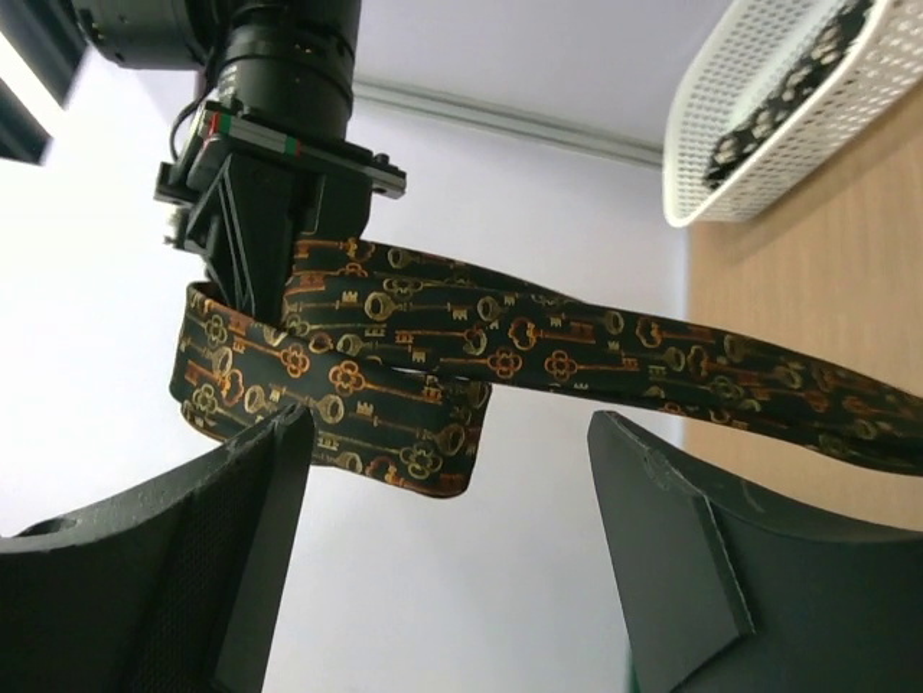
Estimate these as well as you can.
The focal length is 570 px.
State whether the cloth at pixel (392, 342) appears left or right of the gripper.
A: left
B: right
A
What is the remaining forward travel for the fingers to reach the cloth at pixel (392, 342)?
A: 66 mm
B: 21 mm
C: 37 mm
C
